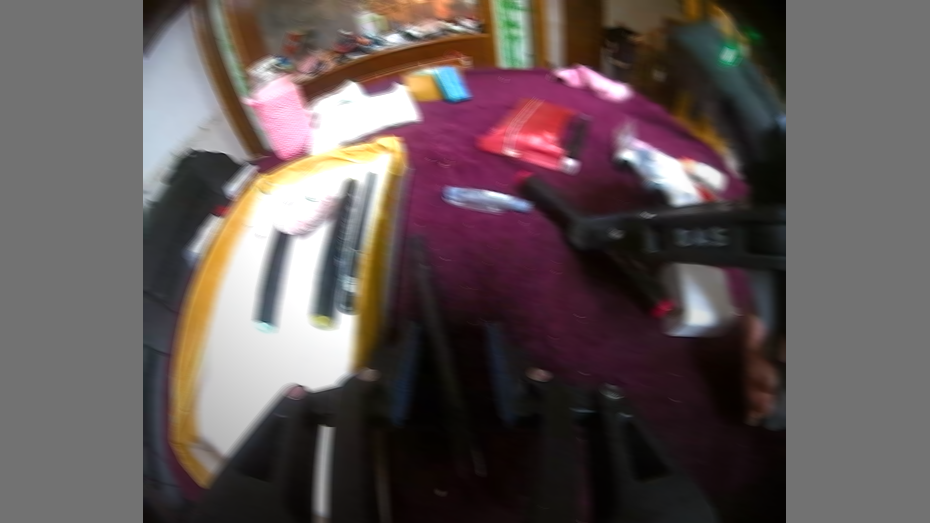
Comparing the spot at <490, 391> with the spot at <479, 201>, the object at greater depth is the spot at <479, 201>.
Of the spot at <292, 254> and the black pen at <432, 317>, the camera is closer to the black pen at <432, 317>.
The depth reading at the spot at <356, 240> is seven inches.
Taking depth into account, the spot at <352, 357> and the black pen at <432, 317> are two inches apart.
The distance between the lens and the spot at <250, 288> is seven inches.
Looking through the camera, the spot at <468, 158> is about nine inches away.
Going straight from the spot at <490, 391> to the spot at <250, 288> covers eight inches.
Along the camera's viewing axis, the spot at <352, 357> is four inches out.
